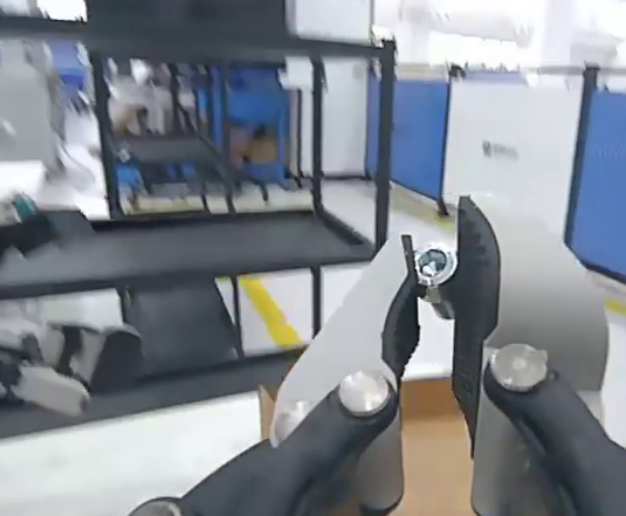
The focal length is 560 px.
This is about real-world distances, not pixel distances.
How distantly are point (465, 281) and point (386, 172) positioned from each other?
0.786m

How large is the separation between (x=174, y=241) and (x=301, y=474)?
102.8cm

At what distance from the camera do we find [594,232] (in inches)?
103.80

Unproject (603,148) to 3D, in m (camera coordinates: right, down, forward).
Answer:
(1.393, -0.516, 2.511)

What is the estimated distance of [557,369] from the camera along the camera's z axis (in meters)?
0.087

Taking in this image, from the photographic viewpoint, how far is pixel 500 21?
211.66 inches

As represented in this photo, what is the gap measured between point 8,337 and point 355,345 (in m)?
0.462

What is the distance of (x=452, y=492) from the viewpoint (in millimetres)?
458

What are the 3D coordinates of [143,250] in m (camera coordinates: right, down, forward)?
(-0.276, -0.010, 1.031)

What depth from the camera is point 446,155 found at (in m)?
3.753

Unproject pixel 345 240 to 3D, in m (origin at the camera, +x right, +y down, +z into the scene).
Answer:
(0.055, -0.026, 1.048)

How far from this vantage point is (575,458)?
0.070m

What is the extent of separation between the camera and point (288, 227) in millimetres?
1137

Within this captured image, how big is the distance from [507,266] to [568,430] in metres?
0.031

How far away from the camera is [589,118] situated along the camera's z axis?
2.575 metres

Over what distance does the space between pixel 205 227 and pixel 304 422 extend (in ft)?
3.589

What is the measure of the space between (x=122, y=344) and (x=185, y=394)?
628 mm

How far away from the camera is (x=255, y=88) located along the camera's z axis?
3.764m
